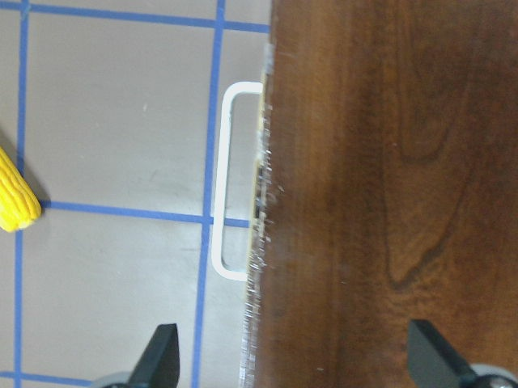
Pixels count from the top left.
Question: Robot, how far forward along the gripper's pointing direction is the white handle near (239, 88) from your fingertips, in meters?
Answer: Around 0.320 meters forward.

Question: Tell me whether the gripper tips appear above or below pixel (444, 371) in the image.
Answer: The gripper tips appear above pixel (444, 371) in the image.

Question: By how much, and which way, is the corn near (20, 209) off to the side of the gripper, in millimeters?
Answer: Estimate: 298 millimeters to the left.

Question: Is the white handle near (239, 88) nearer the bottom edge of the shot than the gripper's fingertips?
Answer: No.

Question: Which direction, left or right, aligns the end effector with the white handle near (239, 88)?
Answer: Looks like left.

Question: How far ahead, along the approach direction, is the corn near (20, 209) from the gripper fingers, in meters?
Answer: Looks like 0.282 meters.

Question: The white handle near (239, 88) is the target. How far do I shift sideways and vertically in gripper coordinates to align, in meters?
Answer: You'd move 0.041 meters to the left and 0.154 meters up.

